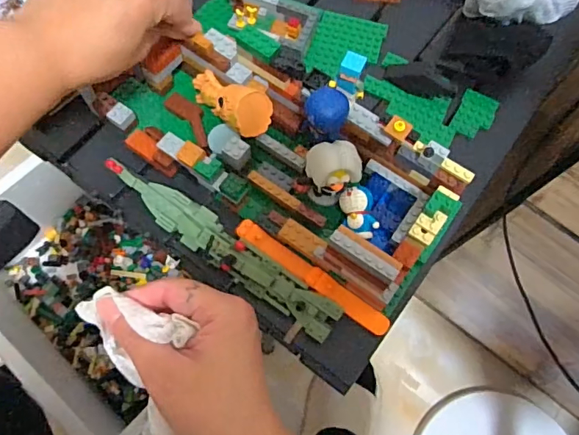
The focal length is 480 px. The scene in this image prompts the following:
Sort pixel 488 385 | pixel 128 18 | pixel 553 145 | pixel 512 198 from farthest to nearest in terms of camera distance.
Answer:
pixel 488 385 → pixel 512 198 → pixel 553 145 → pixel 128 18

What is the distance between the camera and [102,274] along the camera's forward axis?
817mm

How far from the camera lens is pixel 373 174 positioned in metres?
0.378

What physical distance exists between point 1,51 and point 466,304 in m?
0.653

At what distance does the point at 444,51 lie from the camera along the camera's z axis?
0.454 m

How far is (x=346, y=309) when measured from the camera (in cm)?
35.8

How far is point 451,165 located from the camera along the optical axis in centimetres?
34.6

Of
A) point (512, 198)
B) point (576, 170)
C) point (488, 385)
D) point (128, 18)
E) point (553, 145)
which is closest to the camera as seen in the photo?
point (128, 18)

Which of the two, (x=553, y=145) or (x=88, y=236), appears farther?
(x=88, y=236)

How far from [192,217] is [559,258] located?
359 millimetres

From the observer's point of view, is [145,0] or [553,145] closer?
[145,0]

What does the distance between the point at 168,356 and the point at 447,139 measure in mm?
296

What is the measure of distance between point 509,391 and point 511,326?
194 mm

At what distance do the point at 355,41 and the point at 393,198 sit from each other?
17.2 cm

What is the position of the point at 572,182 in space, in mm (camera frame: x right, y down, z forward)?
(231, -28, 388)

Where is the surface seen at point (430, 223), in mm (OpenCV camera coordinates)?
(94, 4, 319)

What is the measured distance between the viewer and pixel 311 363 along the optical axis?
1.163 ft

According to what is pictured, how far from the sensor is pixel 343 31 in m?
0.457

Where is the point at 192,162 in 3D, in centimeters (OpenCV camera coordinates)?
(-7.4, -4.2, 36.3)

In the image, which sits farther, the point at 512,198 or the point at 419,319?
the point at 419,319

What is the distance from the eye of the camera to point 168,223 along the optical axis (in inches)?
14.75

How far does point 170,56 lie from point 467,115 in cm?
26.5

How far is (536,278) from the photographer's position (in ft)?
1.711
